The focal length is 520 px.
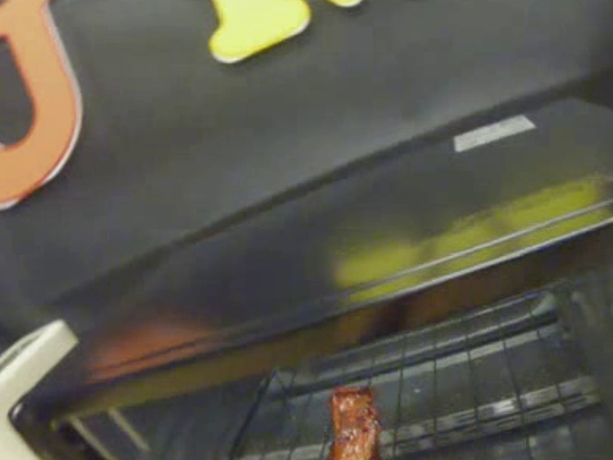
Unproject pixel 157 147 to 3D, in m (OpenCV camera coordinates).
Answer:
(-0.165, -0.104, 0.535)

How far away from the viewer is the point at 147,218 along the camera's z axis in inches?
21.75

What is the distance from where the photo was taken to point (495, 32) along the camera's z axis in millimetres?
442

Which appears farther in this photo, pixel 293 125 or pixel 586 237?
pixel 293 125

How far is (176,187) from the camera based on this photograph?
1.782 ft

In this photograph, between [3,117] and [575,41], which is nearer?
[575,41]

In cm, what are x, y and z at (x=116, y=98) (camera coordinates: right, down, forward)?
(-21.4, -17.0, 52.4)

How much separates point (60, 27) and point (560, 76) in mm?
556

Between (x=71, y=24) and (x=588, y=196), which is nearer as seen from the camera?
(x=588, y=196)

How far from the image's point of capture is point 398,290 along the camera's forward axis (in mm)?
150

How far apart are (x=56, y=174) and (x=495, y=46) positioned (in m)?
0.508

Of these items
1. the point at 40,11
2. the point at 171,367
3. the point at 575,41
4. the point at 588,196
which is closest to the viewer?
the point at 588,196

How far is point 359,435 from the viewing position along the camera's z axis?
13.6cm

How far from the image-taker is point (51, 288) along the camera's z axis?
1.878 ft

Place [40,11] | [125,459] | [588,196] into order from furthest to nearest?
[40,11]
[125,459]
[588,196]

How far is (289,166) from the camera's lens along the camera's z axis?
521mm

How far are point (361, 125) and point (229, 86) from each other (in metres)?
0.146

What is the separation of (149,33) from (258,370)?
47.8 cm

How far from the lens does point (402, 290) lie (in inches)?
5.88

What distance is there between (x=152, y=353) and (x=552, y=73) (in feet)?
1.507

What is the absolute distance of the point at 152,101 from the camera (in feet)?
1.714

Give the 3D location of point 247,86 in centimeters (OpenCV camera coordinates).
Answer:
(-6.3, -17.0, 50.6)

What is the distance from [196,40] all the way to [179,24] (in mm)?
31
